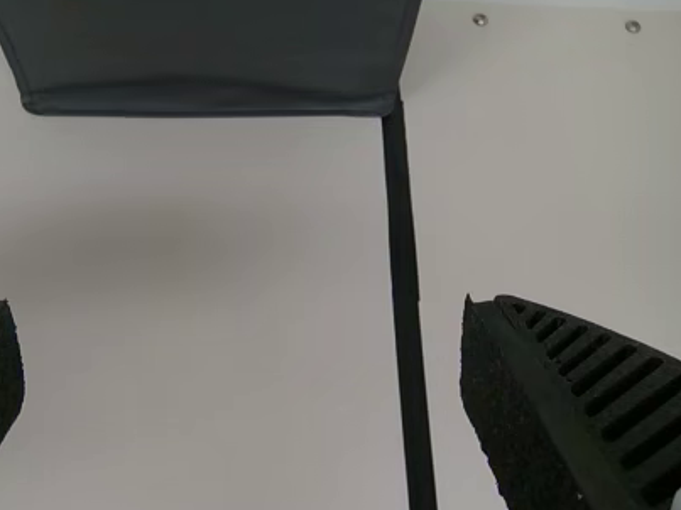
nearest to cam (the surface at 573,353|the surface at 384,326) ... the surface at 573,353
depth separation the surface at 303,384 to the surface at 644,61 ... 16.7 cm
distance camera to the surface at 394,495 ... 41.3 cm
the surface at 465,164 z-depth ... 53.4 cm
depth at the surface at 181,265 ... 46.7 cm
